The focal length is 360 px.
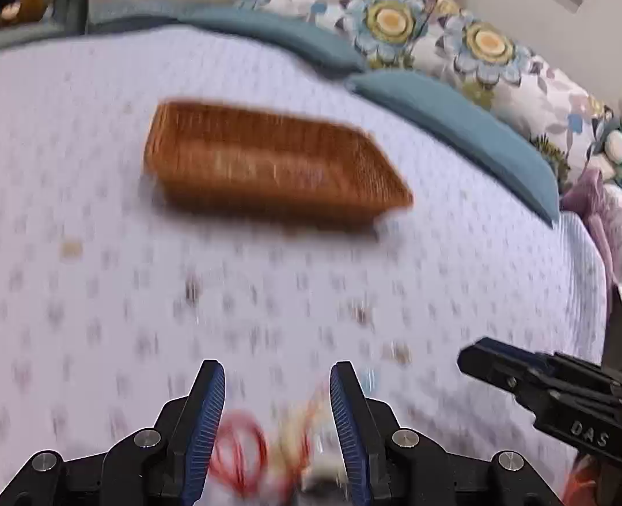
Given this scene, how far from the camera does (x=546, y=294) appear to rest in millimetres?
524

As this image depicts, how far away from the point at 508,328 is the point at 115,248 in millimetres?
429

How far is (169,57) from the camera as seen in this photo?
0.724 m

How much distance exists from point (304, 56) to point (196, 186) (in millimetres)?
806

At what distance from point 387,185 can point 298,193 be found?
14.7cm

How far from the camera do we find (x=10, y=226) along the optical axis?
232mm

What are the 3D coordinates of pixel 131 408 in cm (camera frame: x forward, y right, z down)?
(17.8, -10.6, 9.2)

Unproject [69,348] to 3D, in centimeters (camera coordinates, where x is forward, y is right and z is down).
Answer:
(18.6, -15.6, 6.0)

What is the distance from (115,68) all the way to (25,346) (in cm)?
65.0

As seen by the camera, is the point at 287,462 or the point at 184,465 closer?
the point at 184,465

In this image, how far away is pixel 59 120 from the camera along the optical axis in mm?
385

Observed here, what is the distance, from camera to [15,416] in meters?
0.137

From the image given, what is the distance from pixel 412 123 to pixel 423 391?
0.748 m

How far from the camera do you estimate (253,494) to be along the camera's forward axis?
0.166 meters

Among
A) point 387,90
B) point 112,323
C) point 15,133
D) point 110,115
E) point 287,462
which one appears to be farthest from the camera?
point 387,90

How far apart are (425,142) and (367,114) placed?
151 mm

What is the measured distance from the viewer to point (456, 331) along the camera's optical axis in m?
0.341

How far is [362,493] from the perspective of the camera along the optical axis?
62mm

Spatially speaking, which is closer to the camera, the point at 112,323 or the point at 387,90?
the point at 112,323

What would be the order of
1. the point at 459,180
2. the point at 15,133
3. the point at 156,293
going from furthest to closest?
the point at 459,180, the point at 15,133, the point at 156,293

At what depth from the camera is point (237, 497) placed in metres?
0.162

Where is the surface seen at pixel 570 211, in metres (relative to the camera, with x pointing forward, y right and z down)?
(0.821, 0.750, -0.132)

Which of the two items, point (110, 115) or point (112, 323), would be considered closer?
point (112, 323)
